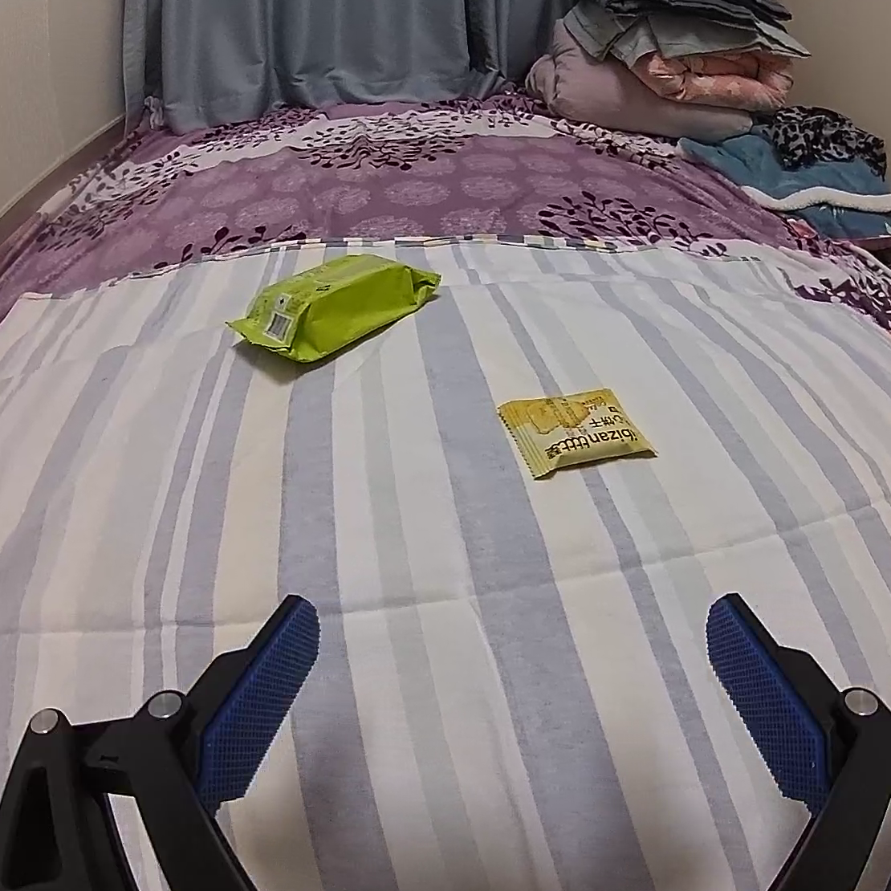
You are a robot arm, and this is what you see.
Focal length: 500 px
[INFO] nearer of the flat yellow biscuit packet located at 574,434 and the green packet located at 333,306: the flat yellow biscuit packet
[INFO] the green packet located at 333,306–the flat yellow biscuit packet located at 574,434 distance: 0.177 m
